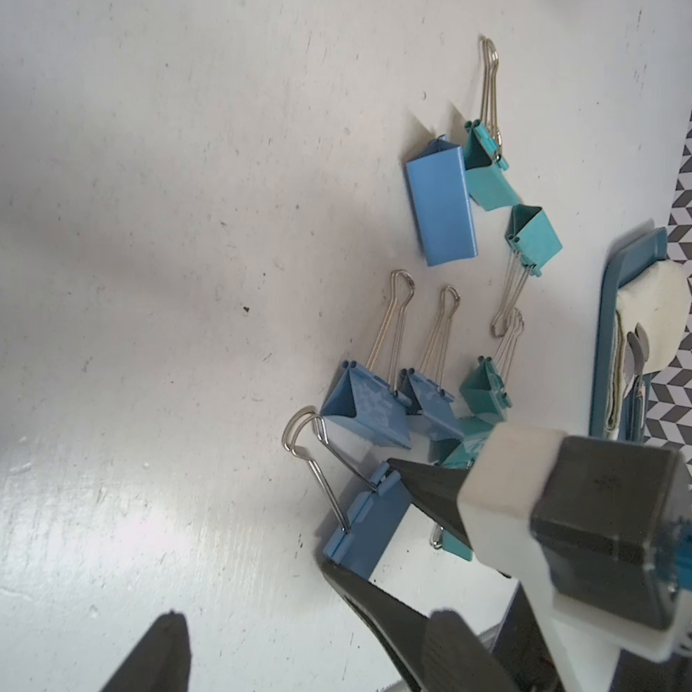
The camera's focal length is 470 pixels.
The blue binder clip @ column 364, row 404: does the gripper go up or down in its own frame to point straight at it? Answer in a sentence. Go down.
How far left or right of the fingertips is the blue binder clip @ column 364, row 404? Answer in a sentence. It's 3.6cm to the right.
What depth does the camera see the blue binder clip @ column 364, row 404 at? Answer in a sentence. I'd say 21.1cm.
